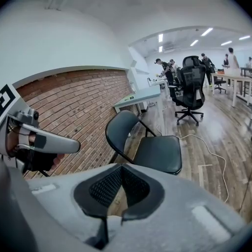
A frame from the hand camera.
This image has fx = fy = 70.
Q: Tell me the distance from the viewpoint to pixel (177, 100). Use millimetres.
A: Roughly 1192 mm.
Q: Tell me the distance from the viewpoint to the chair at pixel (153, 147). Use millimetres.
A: Roughly 661 mm.
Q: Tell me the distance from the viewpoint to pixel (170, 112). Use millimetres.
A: Roughly 1849 mm.
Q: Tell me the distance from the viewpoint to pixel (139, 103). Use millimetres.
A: Roughly 2326 mm.
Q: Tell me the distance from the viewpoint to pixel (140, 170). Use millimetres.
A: Roughly 85 mm.
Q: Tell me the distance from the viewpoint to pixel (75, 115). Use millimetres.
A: Roughly 714 mm.
